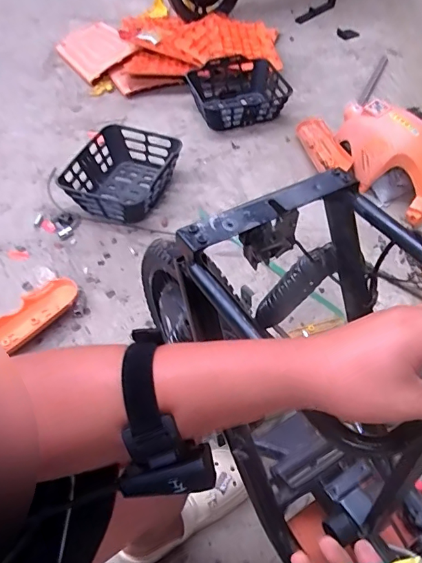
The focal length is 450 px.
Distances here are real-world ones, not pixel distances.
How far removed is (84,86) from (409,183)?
4.241ft

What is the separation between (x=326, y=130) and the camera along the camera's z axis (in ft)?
4.943

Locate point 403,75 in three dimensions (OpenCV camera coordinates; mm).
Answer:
(763, -809, 1801)

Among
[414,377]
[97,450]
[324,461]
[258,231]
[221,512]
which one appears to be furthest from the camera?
[221,512]

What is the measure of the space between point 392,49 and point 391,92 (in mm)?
240

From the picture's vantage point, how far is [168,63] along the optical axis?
1.781m

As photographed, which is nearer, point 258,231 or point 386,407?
point 386,407

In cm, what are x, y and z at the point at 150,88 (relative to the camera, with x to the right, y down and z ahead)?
(-22.4, -71.7, 174.7)

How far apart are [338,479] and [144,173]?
3.685ft

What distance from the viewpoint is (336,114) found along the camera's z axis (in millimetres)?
1661

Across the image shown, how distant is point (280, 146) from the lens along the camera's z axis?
59.78 inches

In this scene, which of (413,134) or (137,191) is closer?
(413,134)

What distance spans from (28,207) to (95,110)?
0.585 meters

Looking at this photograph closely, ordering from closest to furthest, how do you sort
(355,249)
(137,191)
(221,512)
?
(355,249) < (221,512) < (137,191)

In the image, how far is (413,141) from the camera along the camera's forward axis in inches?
48.03

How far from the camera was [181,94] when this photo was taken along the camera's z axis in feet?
5.484

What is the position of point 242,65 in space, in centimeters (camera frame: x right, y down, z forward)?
(11.9, -79.0, 170.9)

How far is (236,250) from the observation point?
4.055ft

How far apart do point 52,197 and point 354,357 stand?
1.253 metres

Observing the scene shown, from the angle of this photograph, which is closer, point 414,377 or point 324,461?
point 414,377

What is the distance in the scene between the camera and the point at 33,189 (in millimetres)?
1360

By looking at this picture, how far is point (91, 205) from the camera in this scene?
1299 millimetres

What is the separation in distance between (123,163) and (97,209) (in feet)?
0.705
